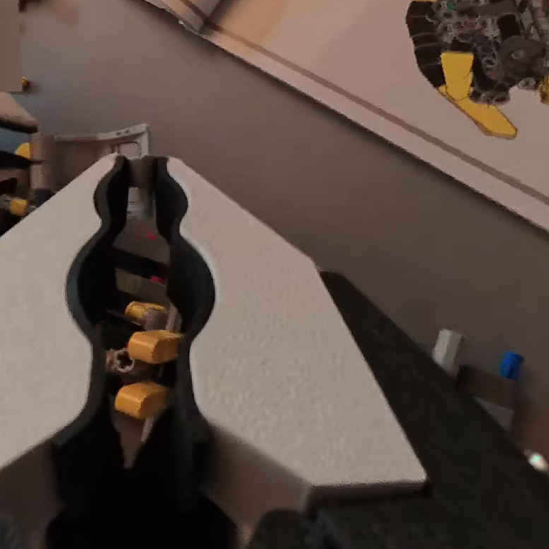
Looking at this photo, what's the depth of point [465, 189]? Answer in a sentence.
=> It's roughly 20.4 cm from the lens.
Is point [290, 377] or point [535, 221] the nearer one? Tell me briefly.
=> Should be point [290, 377].
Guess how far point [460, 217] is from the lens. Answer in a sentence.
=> The camera is 20.4 cm from point [460, 217].
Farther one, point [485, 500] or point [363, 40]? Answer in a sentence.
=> The farther one is point [363, 40].
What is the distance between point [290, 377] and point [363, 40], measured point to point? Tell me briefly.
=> Approximately 16.9 cm.
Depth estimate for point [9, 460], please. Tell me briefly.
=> Estimated at 6.3 cm.
